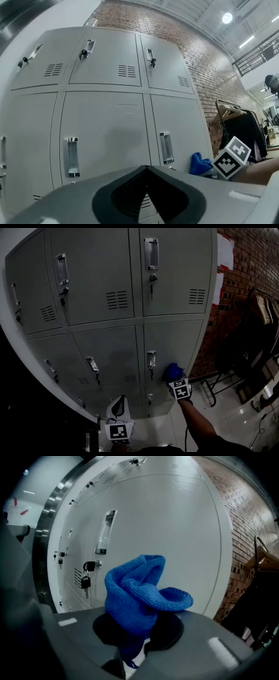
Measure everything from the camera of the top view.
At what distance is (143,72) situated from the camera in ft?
1.273

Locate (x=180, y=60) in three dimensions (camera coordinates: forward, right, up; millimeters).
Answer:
(538, 260, 344)

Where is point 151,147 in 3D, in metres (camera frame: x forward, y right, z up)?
(0.272, 0.037, -0.111)

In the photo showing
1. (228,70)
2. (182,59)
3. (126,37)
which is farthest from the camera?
(228,70)

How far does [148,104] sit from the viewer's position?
330 mm

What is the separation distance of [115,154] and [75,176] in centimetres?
12.6

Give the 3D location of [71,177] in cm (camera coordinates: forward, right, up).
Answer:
(18.2, -18.3, -16.5)

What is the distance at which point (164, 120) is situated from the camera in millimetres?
324

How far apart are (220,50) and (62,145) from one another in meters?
6.971

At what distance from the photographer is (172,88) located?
401 mm

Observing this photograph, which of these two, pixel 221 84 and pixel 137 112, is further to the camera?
pixel 221 84

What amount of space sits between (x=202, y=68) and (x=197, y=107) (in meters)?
2.486

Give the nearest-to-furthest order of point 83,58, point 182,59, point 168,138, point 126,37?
point 168,138 < point 83,58 < point 126,37 < point 182,59

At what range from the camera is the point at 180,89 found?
41.6cm

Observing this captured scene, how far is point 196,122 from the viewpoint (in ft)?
1.211

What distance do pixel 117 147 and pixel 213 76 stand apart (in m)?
3.132

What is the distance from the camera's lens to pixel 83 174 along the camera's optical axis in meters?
0.194

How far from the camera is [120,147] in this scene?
25.0 centimetres

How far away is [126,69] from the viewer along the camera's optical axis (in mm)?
367

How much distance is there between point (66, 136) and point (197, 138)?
0.463 m

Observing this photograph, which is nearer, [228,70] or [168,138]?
[168,138]

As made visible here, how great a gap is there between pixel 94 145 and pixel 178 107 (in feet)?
1.101

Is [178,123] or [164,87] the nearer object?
[178,123]
